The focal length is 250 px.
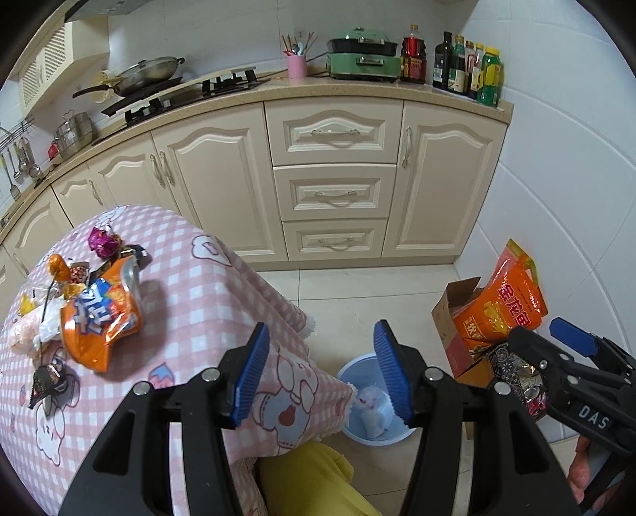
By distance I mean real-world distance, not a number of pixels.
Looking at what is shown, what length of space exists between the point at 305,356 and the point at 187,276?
229 millimetres

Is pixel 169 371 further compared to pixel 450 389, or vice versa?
pixel 169 371

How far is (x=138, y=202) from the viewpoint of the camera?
0.777m

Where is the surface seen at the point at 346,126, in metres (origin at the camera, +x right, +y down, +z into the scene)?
(0.078, -0.411, 0.634)

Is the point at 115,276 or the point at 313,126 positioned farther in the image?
the point at 313,126

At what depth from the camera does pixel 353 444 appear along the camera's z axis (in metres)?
0.638

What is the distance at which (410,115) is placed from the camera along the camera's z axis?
595 millimetres

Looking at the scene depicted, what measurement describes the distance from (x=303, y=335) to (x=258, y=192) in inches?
21.10

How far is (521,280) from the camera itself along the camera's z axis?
58.9 cm

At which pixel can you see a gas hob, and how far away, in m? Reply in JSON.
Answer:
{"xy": [179, 97], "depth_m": 0.661}

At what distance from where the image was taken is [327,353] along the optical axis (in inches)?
34.33

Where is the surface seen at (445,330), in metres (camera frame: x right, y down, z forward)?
(0.464, 0.243, 0.807)

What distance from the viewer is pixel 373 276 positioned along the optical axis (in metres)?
1.100

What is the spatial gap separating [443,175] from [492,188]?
231mm

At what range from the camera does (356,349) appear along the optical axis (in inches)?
34.50

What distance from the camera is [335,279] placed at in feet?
3.609

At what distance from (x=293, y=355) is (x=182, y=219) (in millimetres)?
210

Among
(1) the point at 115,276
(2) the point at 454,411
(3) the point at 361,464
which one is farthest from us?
(3) the point at 361,464
